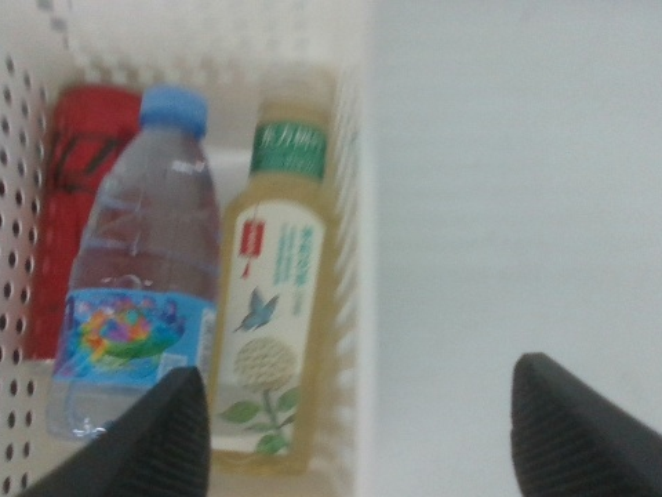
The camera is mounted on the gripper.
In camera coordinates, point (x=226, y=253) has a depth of 12.1 in.
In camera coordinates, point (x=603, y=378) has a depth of 14.2 in.
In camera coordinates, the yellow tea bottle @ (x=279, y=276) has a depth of 11.9 in.
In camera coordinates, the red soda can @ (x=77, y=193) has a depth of 12.8 in.
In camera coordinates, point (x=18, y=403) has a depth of 12.1 in.
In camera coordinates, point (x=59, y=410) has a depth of 10.0 in.
